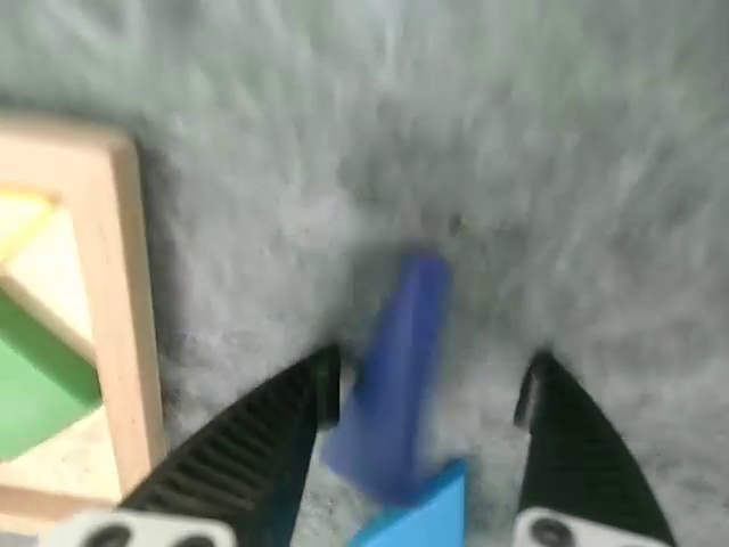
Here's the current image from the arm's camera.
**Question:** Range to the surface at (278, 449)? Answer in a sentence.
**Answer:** In this image, the depth of the surface at (278, 449) is roughly 0.092 m.

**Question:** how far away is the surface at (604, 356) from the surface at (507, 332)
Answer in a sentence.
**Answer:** The distance separating the surface at (507, 332) and the surface at (604, 356) is roughly 0.022 m.

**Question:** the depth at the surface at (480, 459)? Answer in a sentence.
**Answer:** The surface at (480, 459) lies at roughly 0.133 m from the camera.

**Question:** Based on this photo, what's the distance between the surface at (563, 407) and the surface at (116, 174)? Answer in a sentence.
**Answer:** A straight line from the surface at (563, 407) to the surface at (116, 174) would be 0.091 m long.

